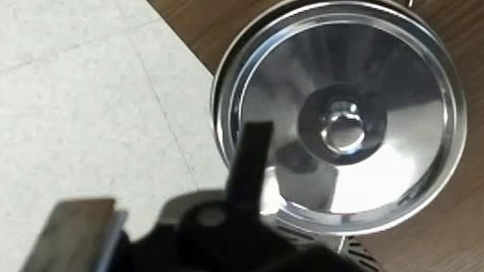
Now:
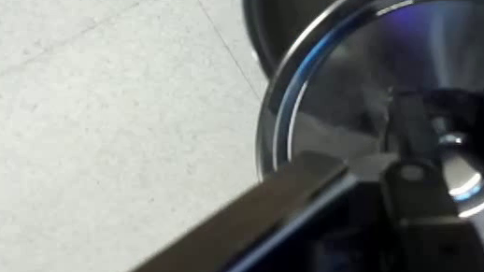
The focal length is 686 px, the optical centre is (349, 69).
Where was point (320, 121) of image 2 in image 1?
hidden
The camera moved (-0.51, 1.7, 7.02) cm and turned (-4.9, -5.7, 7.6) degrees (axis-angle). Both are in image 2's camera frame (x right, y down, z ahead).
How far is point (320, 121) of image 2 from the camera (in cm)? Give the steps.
Same point in image 1: hidden, so can't triangulate
Depth by eye ~ 18.2 cm
